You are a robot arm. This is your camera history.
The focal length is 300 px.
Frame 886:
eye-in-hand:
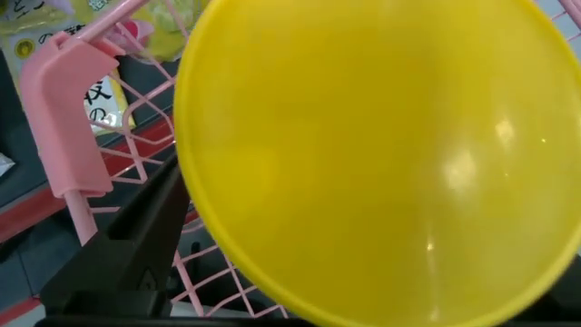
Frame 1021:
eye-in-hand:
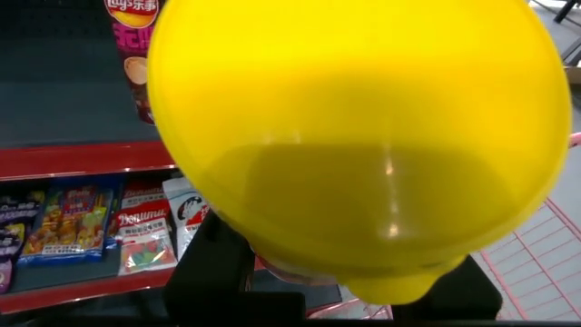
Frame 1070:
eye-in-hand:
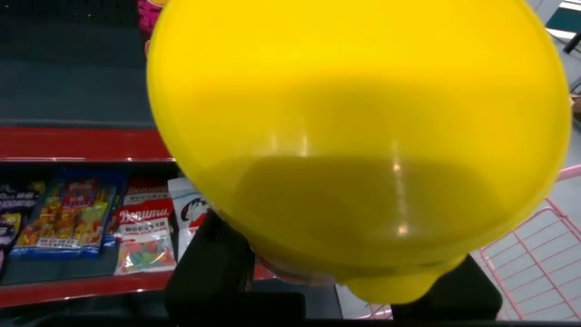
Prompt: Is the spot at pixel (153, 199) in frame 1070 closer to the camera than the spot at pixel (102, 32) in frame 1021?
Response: Nope

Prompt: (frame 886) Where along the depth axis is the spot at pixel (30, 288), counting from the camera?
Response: Approx. 80.5 cm

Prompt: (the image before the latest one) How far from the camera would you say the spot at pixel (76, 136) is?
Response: Approx. 38.6 cm

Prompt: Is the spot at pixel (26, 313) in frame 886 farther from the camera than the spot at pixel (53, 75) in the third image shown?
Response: Yep

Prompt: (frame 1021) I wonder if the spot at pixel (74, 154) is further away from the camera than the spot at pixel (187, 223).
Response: Nope

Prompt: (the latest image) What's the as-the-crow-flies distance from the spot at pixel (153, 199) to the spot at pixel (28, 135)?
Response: Approx. 41.1 cm

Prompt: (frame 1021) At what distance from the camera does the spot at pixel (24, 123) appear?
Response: Approx. 39.4 cm

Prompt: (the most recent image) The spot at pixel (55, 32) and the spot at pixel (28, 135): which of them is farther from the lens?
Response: The spot at pixel (55, 32)

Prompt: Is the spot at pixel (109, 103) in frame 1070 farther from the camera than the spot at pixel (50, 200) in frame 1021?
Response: Nope

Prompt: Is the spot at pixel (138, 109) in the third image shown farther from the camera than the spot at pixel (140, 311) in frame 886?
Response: Yep

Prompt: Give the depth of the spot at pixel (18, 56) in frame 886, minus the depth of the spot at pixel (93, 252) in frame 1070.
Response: -26.3 cm

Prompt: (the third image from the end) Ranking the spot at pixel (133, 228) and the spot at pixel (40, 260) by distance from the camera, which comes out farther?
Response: The spot at pixel (40, 260)

